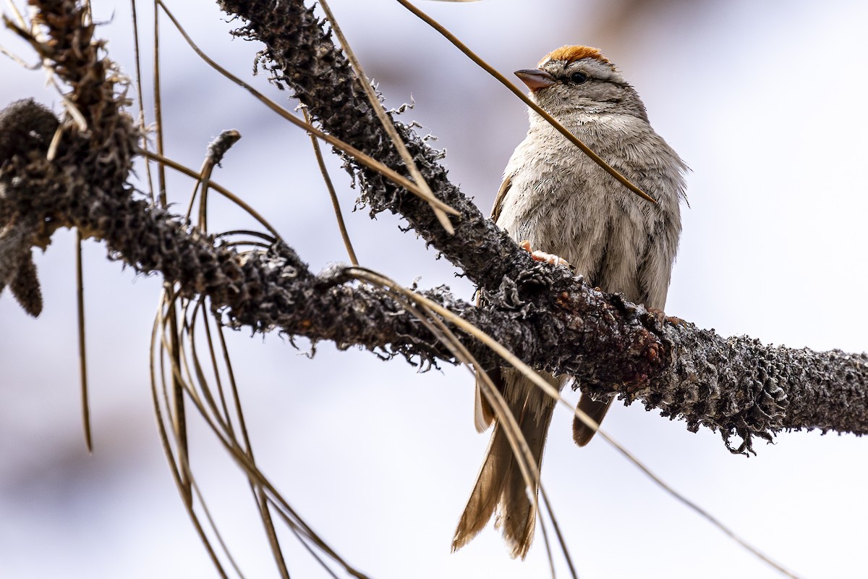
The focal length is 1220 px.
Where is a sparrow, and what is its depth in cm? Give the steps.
Pixel: (584, 240)
Edges: (511, 553), (612, 64)
Apparent size = √((612 - 511)² + (553 - 64)²) = 499 px
True size ≈ 12.4 cm
Distance = focal length · true size / apparent size = 1220 · 12.4 / 499 = 30.3 cm
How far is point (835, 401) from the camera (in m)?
0.268
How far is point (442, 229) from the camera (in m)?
0.217
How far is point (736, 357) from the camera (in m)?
0.259
